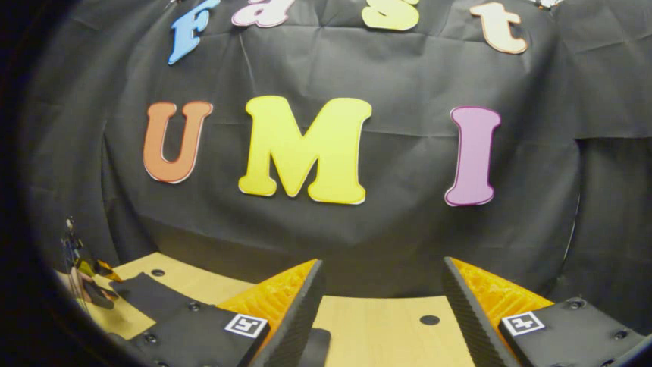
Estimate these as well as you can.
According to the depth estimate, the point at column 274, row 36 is 60 cm from the camera.
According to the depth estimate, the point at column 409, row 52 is 57 cm from the camera.
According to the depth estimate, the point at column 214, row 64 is 62 cm from the camera.
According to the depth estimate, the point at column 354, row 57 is 59 cm from the camera.
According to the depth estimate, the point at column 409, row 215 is 58 cm from the camera.
